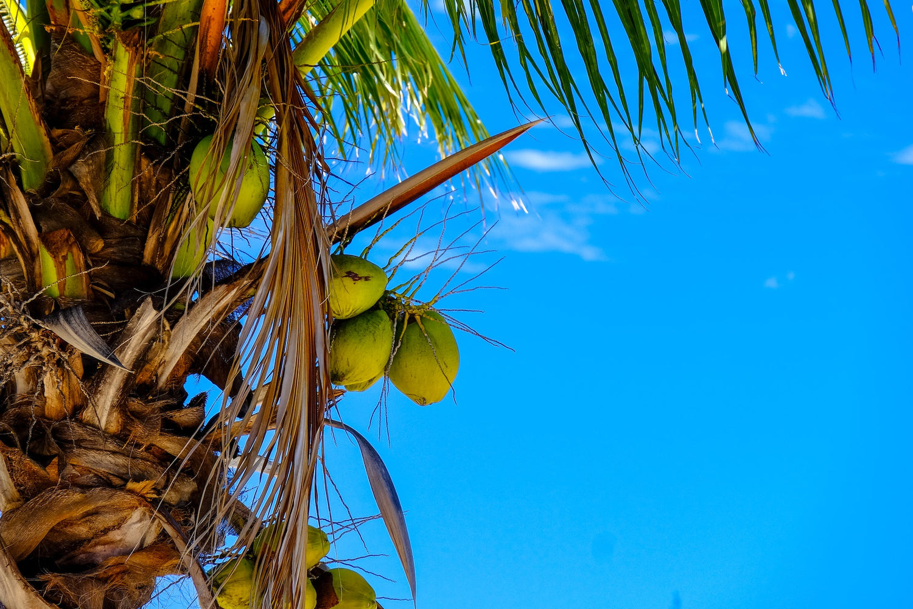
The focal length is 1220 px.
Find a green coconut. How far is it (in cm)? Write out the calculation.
Pixel: (425, 359)
Endpoints: (420, 405), (431, 309)
Span in the image = sqrt((431 - 420)^2 + (405 - 309)^2) = 97 px
Real span: about 24.9 cm
Distance = focal length * real span / span in the image = 1220 * 24.9 / 97 = 313.2 cm
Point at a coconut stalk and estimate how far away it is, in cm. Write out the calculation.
Pixel: (122, 126)
Endpoints: (118, 217), (127, 35)
Span in the image = sqrt((127 - 118)^2 + (217 - 35)^2) = 182 px
Real span: about 43.2 cm
Distance = focal length * real span / span in the image = 1220 * 43.2 / 182 = 289.6 cm
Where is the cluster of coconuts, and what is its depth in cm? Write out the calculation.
Pixel: (386, 336)
Endpoints: (332, 281), (445, 394)
Span in the image = sqrt((445 - 332)^2 + (394 - 281)^2) = 160 px
Real span: about 40.5 cm
Distance = focal length * real span / span in the image = 1220 * 40.5 / 160 = 308.8 cm
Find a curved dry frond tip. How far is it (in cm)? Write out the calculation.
Pixel: (419, 184)
Endpoints: (328, 235), (540, 120)
Span in the image = sqrt((540 - 328)^2 + (235 - 120)^2) = 241 px
Real span: about 57.4 cm
Distance = focal length * real span / span in the image = 1220 * 57.4 / 241 = 290.6 cm
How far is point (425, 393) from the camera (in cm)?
318.3
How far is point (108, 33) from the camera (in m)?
2.779
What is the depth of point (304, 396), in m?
2.726
